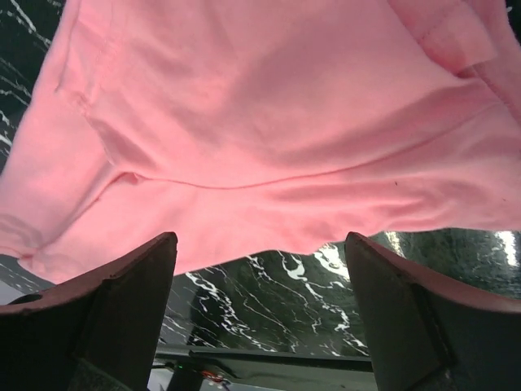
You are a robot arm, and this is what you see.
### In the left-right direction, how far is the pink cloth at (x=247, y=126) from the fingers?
Left: 7 mm.

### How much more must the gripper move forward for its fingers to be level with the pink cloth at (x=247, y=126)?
65 mm.

